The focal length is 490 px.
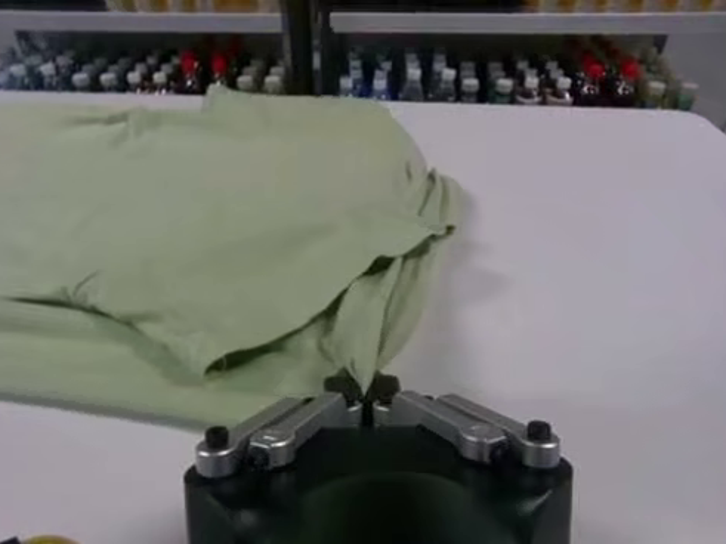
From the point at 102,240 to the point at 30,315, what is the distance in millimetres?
69

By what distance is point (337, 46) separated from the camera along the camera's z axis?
1201 mm

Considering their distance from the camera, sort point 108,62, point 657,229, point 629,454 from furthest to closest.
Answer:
point 108,62 > point 657,229 > point 629,454

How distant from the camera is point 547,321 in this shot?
0.854ft

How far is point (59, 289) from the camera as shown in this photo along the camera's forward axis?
0.914 ft

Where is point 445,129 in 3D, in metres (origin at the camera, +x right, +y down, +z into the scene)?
(0.074, -0.127, 0.440)

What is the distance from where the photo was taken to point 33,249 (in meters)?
0.305

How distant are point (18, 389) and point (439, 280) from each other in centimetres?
22.2

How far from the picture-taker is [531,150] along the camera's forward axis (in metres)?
0.410

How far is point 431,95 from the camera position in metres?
1.187

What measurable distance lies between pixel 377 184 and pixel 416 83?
2.928 feet

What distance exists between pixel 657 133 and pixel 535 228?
20.3 centimetres

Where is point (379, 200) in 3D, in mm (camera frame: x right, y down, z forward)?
(11, -51, 350)

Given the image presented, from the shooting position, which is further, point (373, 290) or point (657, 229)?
point (657, 229)

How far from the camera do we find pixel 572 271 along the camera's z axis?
0.957 ft

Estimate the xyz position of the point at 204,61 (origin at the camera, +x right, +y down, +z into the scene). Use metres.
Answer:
(-0.404, -0.537, 1.240)

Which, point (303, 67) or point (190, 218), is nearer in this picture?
point (190, 218)

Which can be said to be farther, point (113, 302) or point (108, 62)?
point (108, 62)

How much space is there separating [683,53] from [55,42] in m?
1.724

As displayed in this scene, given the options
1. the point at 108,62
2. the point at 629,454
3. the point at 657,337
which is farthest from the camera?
the point at 108,62

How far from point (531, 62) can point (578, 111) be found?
0.919 meters

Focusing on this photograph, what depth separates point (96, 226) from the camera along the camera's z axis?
32.3cm

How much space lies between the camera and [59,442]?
0.676 feet
